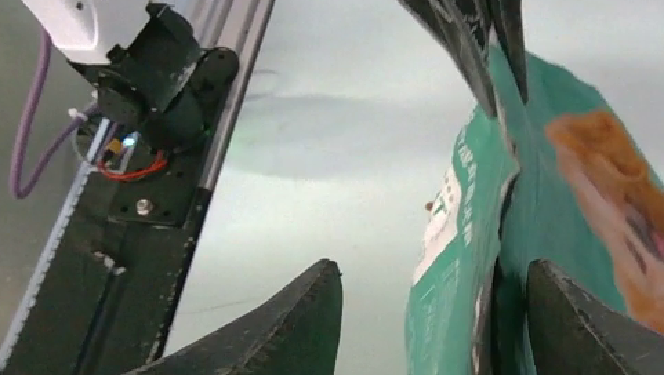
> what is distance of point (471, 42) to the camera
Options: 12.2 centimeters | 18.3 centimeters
18.3 centimeters
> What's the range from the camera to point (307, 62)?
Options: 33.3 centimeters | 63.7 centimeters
63.7 centimeters
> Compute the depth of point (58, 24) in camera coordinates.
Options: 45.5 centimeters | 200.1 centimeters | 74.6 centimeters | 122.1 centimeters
45.5 centimeters
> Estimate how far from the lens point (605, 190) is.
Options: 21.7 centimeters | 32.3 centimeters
21.7 centimeters
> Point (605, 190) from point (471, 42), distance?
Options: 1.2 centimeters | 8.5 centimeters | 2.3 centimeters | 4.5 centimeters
8.5 centimeters
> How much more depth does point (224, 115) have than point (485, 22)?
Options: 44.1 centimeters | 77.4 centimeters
44.1 centimeters
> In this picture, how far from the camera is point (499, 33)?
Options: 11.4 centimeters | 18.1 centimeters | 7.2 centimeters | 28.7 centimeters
18.1 centimeters
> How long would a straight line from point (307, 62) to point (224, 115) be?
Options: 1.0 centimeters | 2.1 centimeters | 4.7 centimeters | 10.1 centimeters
10.1 centimeters
